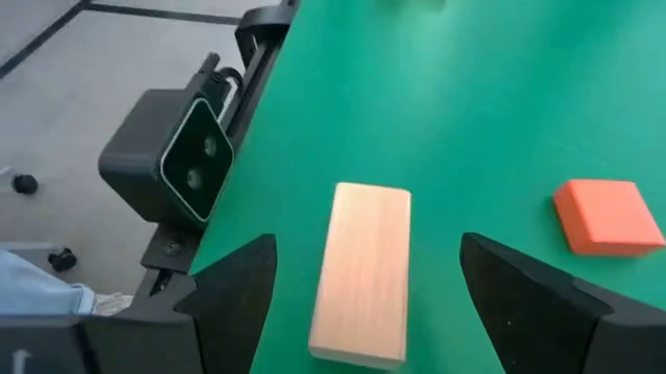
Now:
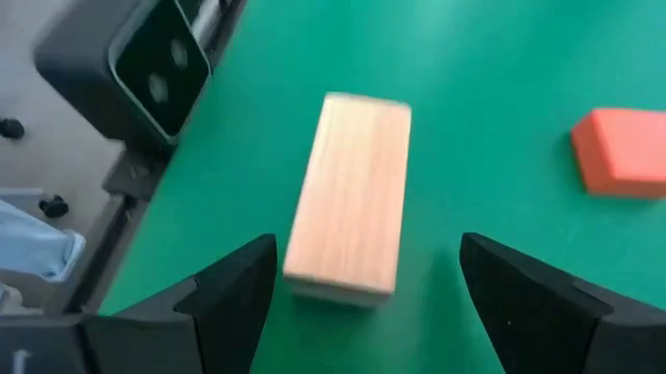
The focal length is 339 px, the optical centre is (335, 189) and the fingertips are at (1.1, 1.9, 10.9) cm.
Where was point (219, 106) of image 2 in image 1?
[240, 185]
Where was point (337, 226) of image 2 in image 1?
[353, 299]
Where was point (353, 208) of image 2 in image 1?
[366, 280]
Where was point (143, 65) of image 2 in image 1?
[183, 162]
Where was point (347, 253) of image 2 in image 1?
[362, 324]
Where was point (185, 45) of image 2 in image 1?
[215, 138]
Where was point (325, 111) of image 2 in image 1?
[337, 199]
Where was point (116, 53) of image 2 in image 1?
[164, 157]
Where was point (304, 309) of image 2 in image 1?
[322, 366]
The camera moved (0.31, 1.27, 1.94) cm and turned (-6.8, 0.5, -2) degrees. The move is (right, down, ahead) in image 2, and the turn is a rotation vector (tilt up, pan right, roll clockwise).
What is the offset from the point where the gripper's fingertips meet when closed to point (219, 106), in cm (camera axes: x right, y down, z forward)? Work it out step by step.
In image 1: (240, 185)
Lens distortion: small
Corrected for the turn = (240, 185) rotated by (6.8, -0.5, 2) degrees = (237, 141)
Disparity in y = 141 − 106 = 35 px
Pixels from centre = 141 − 189 = -48 px
Depth = (focal length × move down − pixels from centre × move ahead) / disparity = (339 × 1.27 − (-48) × 1.94) / 35 = (430.53 − (-93.12)) / 35 = 523.65 / 35 = 15.0 cm
Right of the camera = (x − centre x) × depth / focal length = (219 − 335) × 15.0 / 339 = -5.1 cm
Down from the camera = (y − centre y) × depth / focal length = (106 − 189) × 15.0 / 339 = -3.7 cm
Offset = (right, down, depth) − fingertips = (-5.1, -3.7, 15.0) − (1.1, 1.9, 10.9) = (-6.2, -5.6, 4.1) cm
If I closed now, would that point be between the fingertips? no
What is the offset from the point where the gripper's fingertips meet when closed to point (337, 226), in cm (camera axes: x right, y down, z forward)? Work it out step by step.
In image 1: (353, 299)
Lens distortion: small
Corrected for the turn = (353, 299) rotated by (6.8, -0.5, 2) degrees = (346, 256)
Disparity in y = 256 − 226 = 30 px
Pixels from centre = 256 − 189 = 67 px
Depth = (focal length × move down − pixels from centre × move ahead) / disparity = (339 × 1.27 − 67 × 1.94) / 30 = (430.53 − 129.98) / 30 = 300.55 / 30 = 10.0 cm
Right of the camera = (x − centre x) × depth / focal length = (337 − 335) × 10.0 / 339 = 0.1 cm
Down from the camera = (y − centre y) × depth / focal length = (226 − 189) × 10.0 / 339 = 1.1 cm
Offset = (right, down, depth) − fingertips = (0.1, 1.1, 10.0) − (1.1, 1.9, 10.9) = (-1.0, -0.8, -0.9) cm
If I closed now, would that point be between the fingertips? maybe
